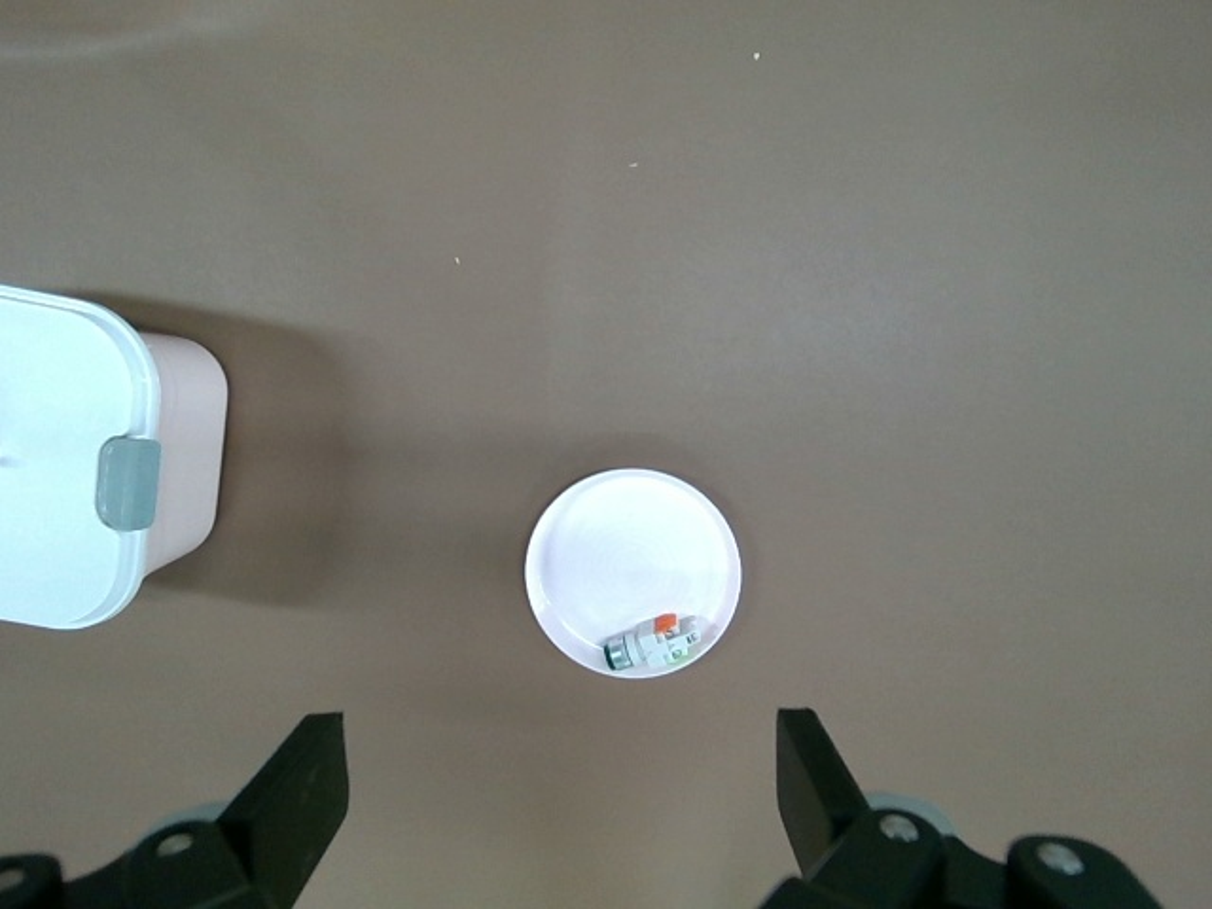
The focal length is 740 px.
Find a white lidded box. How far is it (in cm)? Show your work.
Location: (48, 474)
Edges: (113, 313), (113, 616)
Apparent size = 616 - 313 = 303 px
Real size ~ 21.6 cm
Depth = focal length * real size / apparent size = 740 * 21.6 / 303 = 52.8 cm
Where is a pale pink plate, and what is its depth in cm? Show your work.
Location: (623, 540)
Edges: (525, 574), (741, 574)
Apparent size = 741 - 525 = 216 px
Real size ~ 18.7 cm
Depth = focal length * real size / apparent size = 740 * 18.7 / 216 = 64.1 cm
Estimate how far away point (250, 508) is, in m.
0.666
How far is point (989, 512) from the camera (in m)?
0.617
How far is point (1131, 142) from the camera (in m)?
0.575
